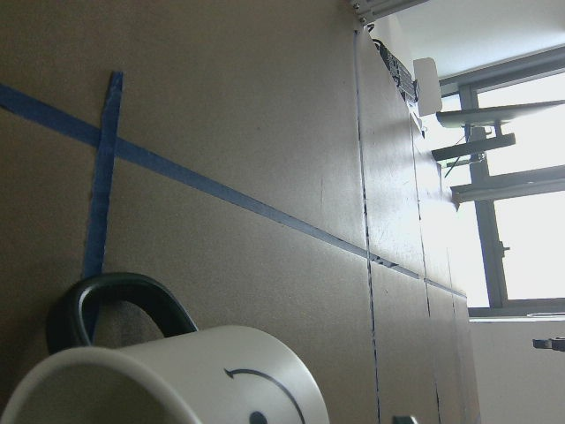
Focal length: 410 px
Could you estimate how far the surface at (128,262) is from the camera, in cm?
19.8 centimetres
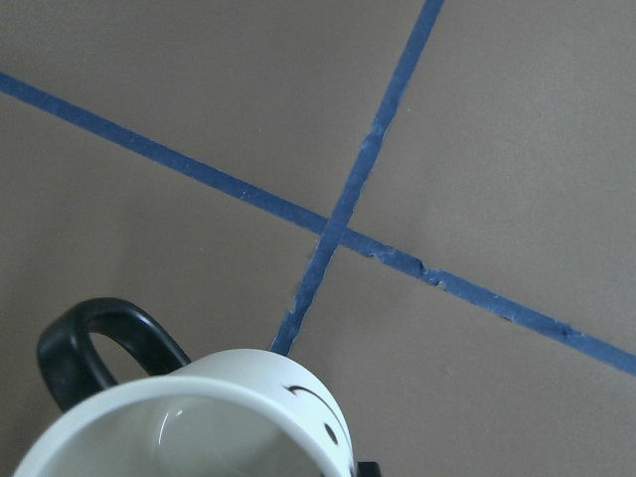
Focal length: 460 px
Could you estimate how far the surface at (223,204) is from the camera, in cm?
24.2 centimetres
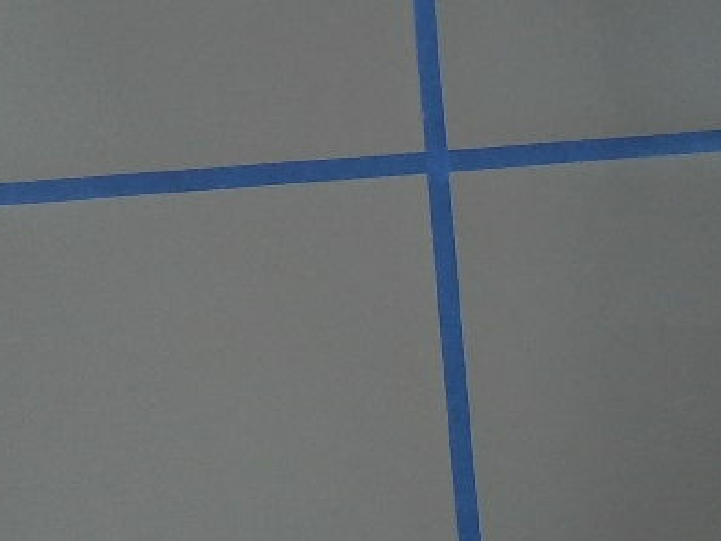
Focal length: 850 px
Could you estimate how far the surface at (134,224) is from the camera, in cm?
37.4 centimetres
